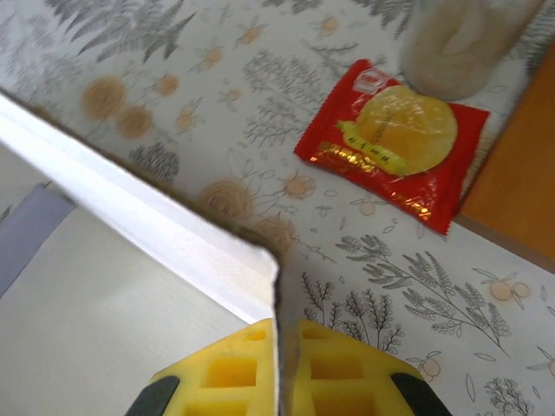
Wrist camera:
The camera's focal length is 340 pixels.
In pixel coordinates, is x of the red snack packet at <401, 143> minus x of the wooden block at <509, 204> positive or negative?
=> negative
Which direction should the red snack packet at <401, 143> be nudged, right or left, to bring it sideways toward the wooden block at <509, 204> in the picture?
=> right
